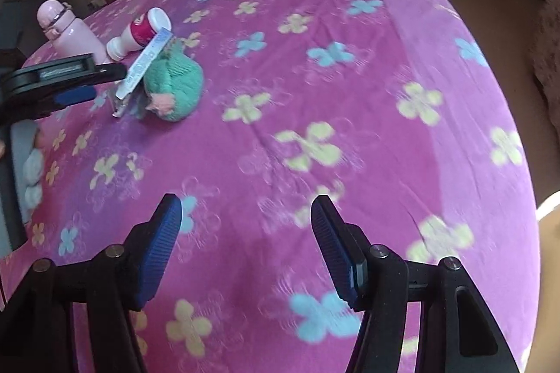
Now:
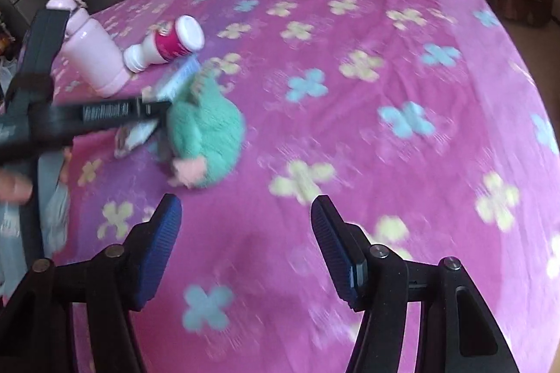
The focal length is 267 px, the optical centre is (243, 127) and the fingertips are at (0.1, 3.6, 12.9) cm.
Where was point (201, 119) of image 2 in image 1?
[171, 67]
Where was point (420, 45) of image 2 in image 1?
[347, 2]
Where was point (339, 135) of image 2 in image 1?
[275, 73]
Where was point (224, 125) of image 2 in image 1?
[188, 72]
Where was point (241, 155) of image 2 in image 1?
[201, 99]
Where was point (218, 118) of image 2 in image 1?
[184, 67]
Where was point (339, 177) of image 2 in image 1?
[275, 100]
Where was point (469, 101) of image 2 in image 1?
[387, 34]
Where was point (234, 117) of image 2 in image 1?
[195, 68]
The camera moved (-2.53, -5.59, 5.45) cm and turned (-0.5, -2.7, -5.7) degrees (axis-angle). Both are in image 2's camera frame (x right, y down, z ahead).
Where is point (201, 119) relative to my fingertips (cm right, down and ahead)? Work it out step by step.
Match in image 1: (171, 67)
Lens distortion: small
With the camera's turn undone = (171, 67) rotated by (0.5, 2.7, 5.7) degrees = (191, 59)
Shift in y = 59 - 119 = -60 px
Pixels from centre = 59 - 127 = -68 px
Depth = (focal length * move down - pixels from centre * move ahead) / shift = (267 * (-5.59) - (-68) * 5.45) / (-60) = (-1492.53 - (-370.6)) / (-60) = -1121.93 / (-60) = 18.7 cm
Right of the camera = (x - centre x) * depth / focal length = (201 - 243) * 18.7 / 267 = -2.9 cm
Down from the camera = (y - centre y) * depth / focal length = (119 - 127) * 18.7 / 267 = -0.6 cm
Offset = (right, down, depth) - fingertips = (-2.9, -0.6, 18.7) - (0.1, 3.6, 12.9) = (-3.0, -4.2, 5.8) cm
Is that point where the fingertips would close? no
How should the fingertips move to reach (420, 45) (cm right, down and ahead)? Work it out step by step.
Match in image 1: (347, 2)
Lens distortion: too large to triangulate
Estimated depth ~ 21.2 cm
Right of the camera ~ 17.5 cm
Down from the camera ~ -8.1 cm
Offset = (right, down, depth) - fingertips = (17.5, -8.1, 21.2) - (0.1, 3.6, 12.9) = (17.4, -11.7, 8.3) cm
Is that point where the fingertips would close? no
